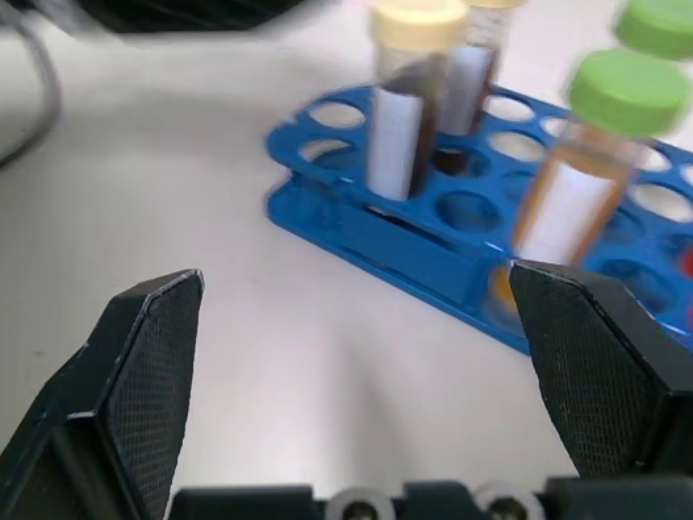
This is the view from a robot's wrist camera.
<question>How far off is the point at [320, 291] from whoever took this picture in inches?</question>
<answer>10 in</answer>
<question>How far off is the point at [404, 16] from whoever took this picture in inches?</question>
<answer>7 in</answer>
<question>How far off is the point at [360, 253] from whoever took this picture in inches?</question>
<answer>10 in</answer>
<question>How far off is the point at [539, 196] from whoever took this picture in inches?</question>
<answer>8 in</answer>
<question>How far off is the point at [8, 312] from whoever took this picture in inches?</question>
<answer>9 in</answer>
